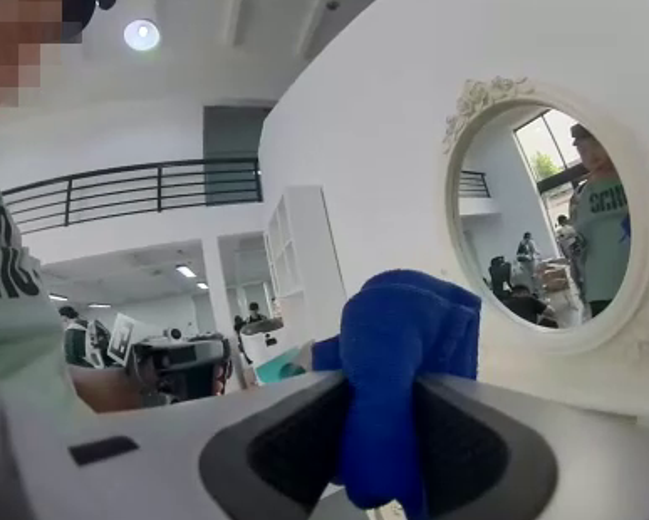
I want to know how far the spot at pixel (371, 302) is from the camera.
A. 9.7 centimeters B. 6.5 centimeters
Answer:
A
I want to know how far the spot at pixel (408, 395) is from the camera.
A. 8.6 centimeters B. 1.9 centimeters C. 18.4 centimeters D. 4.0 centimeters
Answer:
A
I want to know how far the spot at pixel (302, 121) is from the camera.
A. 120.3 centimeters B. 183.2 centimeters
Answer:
B
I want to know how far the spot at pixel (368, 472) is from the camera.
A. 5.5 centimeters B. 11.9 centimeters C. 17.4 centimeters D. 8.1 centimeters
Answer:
D
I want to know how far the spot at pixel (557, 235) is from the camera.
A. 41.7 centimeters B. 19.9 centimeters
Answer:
A
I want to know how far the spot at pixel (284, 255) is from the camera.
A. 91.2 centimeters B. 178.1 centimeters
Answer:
B
